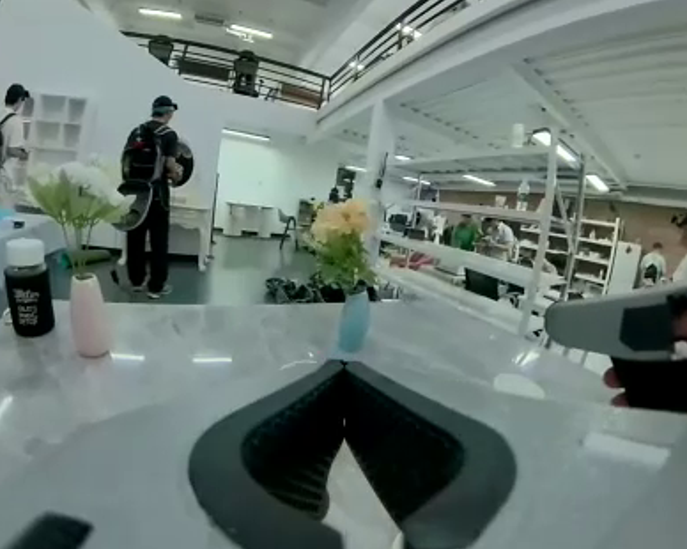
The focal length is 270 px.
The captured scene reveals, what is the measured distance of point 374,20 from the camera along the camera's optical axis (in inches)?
135.84

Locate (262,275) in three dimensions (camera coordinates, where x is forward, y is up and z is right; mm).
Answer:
(3192, -23, -976)

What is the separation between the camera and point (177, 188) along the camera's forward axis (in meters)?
2.826

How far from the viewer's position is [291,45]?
14.237 ft

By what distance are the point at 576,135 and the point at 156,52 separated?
6.650m

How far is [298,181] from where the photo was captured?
5041 mm

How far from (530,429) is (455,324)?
401mm

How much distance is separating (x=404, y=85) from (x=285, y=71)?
3.165 m

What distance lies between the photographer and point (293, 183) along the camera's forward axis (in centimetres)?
500.2

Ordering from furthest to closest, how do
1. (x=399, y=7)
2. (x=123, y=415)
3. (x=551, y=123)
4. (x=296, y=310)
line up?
(x=399, y=7)
(x=551, y=123)
(x=296, y=310)
(x=123, y=415)

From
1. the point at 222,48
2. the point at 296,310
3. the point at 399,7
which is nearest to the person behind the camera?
the point at 296,310

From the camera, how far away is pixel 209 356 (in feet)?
1.405

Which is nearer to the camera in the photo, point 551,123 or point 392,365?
point 392,365

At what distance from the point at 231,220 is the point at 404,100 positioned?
143.45 inches

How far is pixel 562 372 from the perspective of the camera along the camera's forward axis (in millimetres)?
493

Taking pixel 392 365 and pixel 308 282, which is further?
pixel 308 282

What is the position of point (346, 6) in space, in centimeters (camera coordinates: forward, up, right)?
(336.5, 477.0, 3.8)

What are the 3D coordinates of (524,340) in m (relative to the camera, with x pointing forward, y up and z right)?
(0.656, -0.196, 0.493)

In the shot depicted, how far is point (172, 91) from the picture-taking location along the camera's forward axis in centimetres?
247.0

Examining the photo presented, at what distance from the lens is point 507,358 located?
21.86 inches

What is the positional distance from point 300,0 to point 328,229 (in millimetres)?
6424

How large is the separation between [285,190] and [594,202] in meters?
6.530

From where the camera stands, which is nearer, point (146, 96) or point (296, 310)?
point (296, 310)
